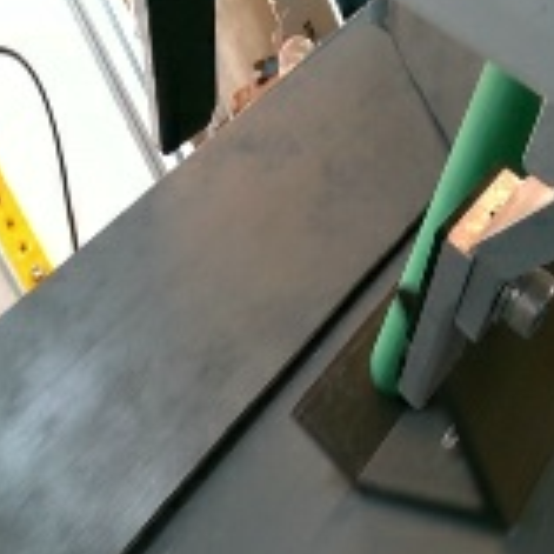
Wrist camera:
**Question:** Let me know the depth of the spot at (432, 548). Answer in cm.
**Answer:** 20.2 cm

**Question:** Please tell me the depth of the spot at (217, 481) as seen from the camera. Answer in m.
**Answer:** 0.359 m

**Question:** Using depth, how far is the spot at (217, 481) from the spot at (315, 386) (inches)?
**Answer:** 4.8 in

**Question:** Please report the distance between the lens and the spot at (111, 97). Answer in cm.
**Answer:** 60.2 cm

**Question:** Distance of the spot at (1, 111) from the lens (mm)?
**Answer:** 553 mm

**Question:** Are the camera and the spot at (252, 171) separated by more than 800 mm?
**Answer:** No

